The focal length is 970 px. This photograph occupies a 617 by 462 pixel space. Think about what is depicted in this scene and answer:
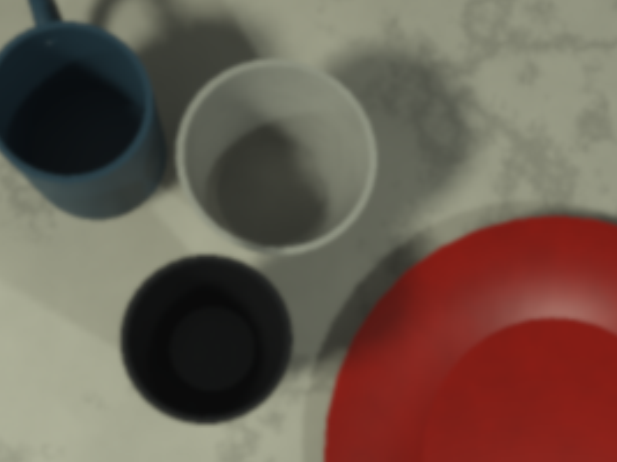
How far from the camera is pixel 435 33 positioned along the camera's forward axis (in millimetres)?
539

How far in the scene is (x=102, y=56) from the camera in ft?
1.508

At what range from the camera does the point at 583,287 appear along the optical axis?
20.20 inches

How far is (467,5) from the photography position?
21.38 inches

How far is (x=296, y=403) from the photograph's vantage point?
0.501m

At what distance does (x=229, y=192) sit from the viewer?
51.2 centimetres

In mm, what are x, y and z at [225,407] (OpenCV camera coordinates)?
(-35, 76, 417)

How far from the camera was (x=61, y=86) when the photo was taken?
0.498m

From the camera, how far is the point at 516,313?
51.2 centimetres

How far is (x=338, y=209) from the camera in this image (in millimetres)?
470
